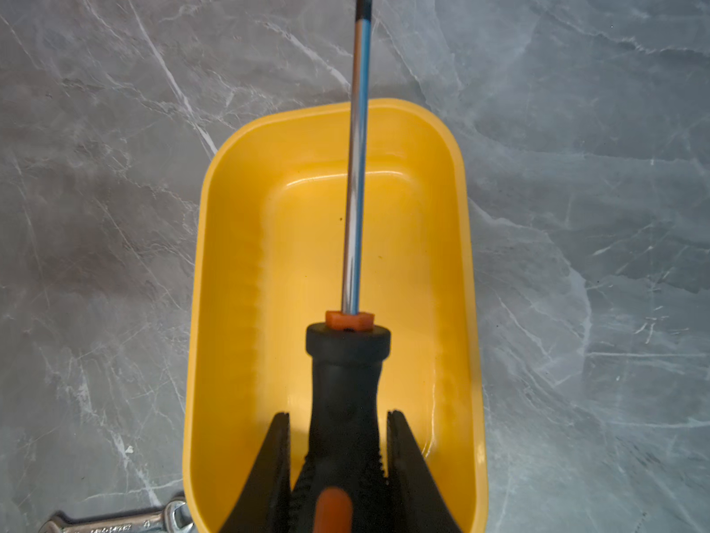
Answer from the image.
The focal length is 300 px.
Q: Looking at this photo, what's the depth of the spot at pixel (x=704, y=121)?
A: 0.203 m
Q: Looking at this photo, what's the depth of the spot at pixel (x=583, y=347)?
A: 0.199 m
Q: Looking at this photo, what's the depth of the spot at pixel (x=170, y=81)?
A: 0.302 m
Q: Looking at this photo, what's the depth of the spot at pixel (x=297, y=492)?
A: 0.077 m
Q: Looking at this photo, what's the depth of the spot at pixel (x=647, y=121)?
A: 0.209 m
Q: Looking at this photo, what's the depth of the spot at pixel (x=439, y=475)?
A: 0.193 m
